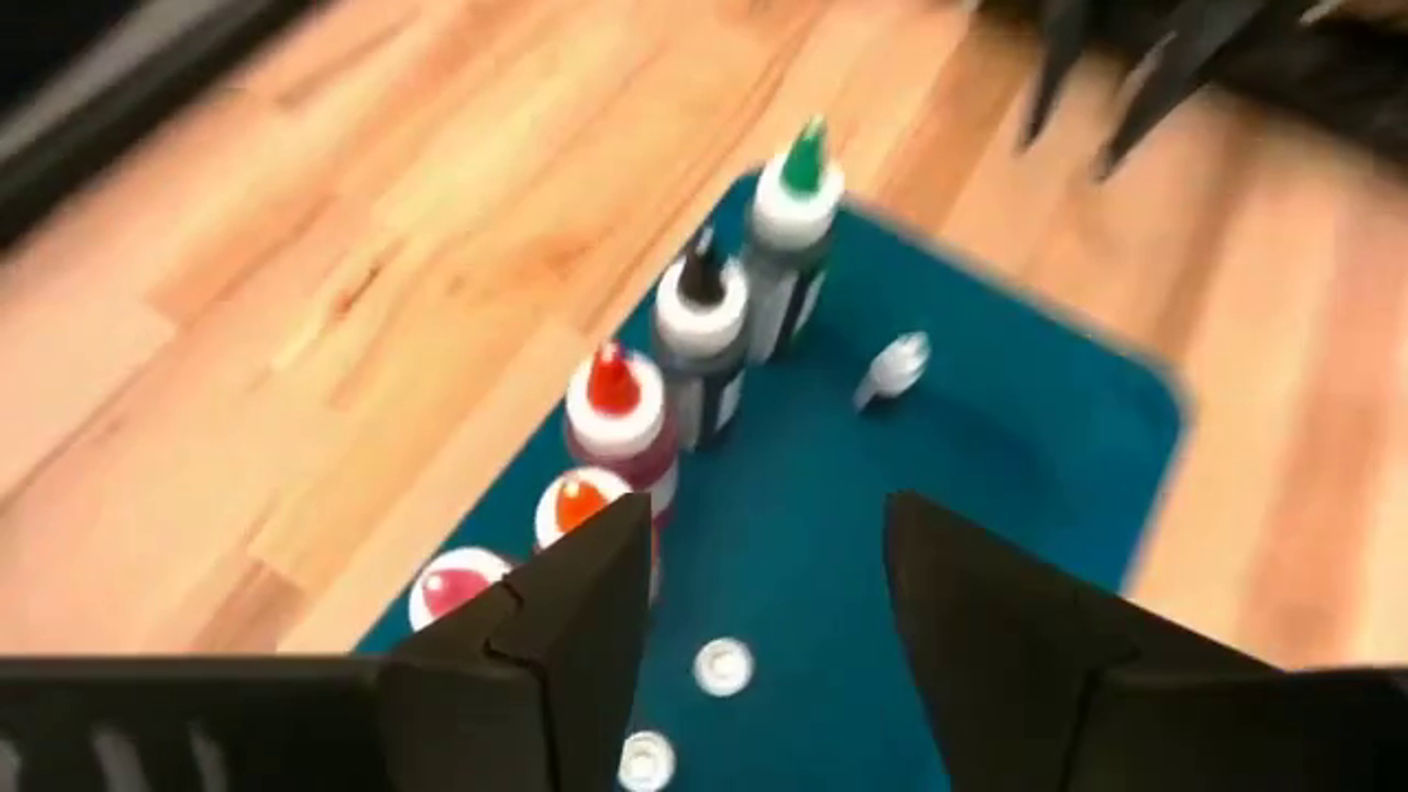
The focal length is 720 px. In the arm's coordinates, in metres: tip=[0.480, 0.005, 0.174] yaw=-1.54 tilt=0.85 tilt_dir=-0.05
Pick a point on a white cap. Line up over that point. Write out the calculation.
White cap: pixel (727, 658)
Spot straight below the gripper: (699, 679)
Offset right in the picture ≈ 0.010 m
Offset up in the picture ≈ 0.007 m
Picture right, in the arm's axes = (cos(yaw), sin(yaw)) = (cos(-1.54), sin(-1.54)) = (0.031, -1.000)
Picture up, in the arm's axes = (-sin(yaw), cos(yaw)) = (1.000, 0.031)
Move = offset right × picture right + offset up × picture up = 0.010 × (0.031, -1.000) + 0.007 × (1.000, 0.031) = (0.007, -0.010) m
Goal = tip + move = (0.480, 0.005) + (0.007, -0.010) = (0.487, -0.005) m
Length of the move = √(0.007² + (-0.010)²) = 0.012 m
Already lined up (within 0.02 m)? 0.012 < 0.02, so yes
